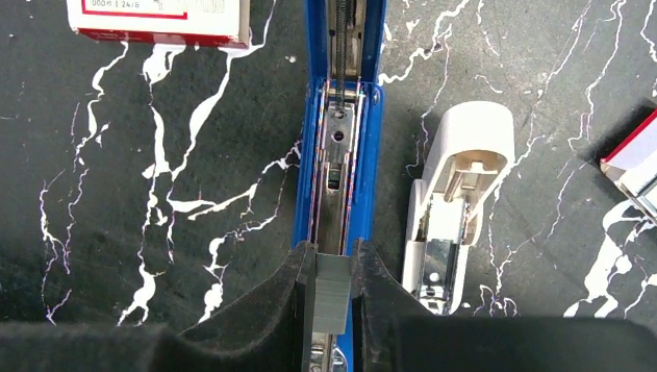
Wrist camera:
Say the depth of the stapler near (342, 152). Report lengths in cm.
roughly 17.2 centimeters
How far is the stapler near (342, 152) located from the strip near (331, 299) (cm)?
roughly 5.5 centimeters
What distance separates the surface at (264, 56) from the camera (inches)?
roughly 7.7 inches
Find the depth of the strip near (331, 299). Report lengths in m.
roughly 0.155 meters
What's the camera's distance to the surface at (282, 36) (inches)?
roughly 7.6 inches
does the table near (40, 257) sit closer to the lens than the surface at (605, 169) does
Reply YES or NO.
NO
